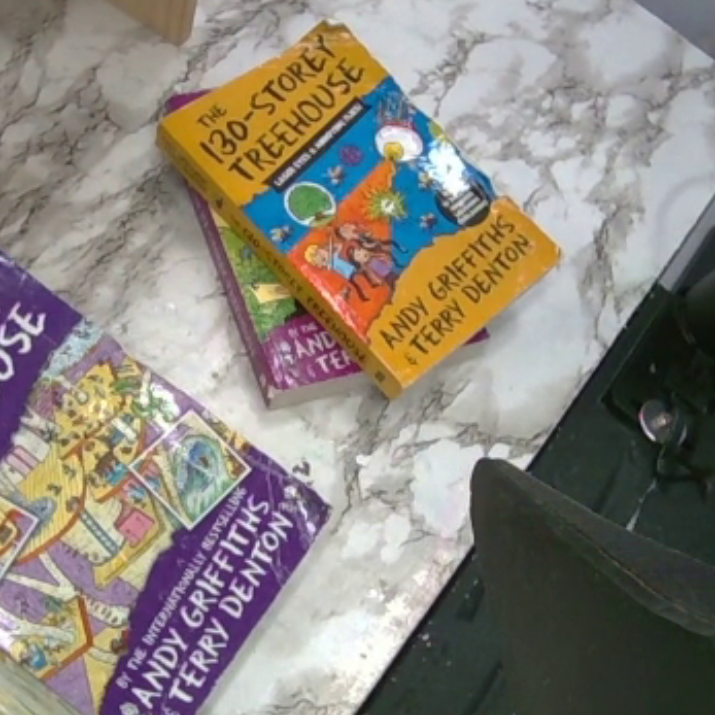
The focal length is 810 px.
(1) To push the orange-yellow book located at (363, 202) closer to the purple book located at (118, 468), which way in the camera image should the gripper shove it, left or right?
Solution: left
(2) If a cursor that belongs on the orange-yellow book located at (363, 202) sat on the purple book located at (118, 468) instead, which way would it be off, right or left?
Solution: left
